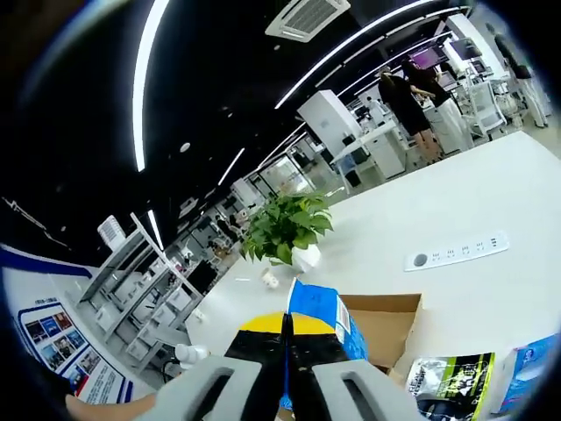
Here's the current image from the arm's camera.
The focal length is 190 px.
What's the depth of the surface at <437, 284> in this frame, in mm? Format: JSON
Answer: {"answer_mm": 292}
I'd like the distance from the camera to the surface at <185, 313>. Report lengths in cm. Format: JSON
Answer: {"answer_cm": 178.5}
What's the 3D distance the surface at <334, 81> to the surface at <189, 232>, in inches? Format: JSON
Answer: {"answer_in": 267.1}
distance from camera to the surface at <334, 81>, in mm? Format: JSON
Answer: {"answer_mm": 4313}
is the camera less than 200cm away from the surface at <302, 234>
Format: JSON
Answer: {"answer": true}
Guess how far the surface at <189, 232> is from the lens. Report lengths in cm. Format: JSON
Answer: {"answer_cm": 554.3}
